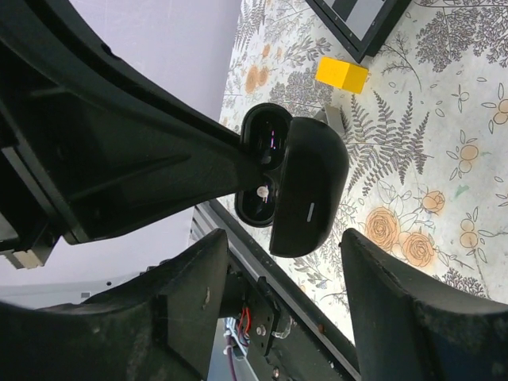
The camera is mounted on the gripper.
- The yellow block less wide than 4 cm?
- Yes
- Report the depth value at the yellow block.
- Looks like 33 cm.
